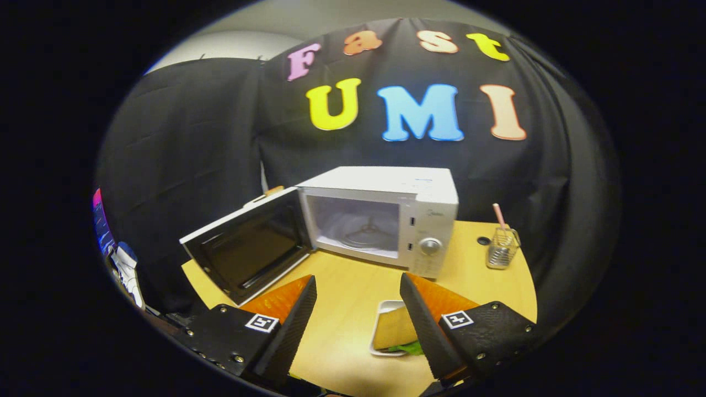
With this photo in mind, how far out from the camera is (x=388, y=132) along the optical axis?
0.730m

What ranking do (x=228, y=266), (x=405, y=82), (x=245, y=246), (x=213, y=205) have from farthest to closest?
(x=213, y=205)
(x=405, y=82)
(x=245, y=246)
(x=228, y=266)

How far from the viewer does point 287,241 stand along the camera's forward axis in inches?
18.83

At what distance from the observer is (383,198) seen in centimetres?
36.5

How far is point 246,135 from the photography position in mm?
975

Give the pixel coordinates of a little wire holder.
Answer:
(502, 248)

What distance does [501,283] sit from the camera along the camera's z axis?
30.7 centimetres

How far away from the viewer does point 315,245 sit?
566 mm

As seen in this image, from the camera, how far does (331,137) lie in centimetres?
85.9

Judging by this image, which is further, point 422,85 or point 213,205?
point 213,205

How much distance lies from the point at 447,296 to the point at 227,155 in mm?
1276

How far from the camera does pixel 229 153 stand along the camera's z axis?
2.946 ft

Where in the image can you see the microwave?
(386, 212)

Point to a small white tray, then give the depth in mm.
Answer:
(390, 304), 308 mm

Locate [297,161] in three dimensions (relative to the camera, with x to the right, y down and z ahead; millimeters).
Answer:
(-368, -305, 1010)

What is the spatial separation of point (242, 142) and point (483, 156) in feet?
4.476

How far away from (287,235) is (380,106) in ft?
2.330

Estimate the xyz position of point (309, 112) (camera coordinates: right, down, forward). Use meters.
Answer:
(-0.271, -0.592, 0.856)

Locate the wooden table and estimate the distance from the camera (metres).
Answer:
(347, 286), 0.413 metres

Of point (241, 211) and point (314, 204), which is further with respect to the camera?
point (314, 204)

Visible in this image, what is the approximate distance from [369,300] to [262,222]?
0.326 metres
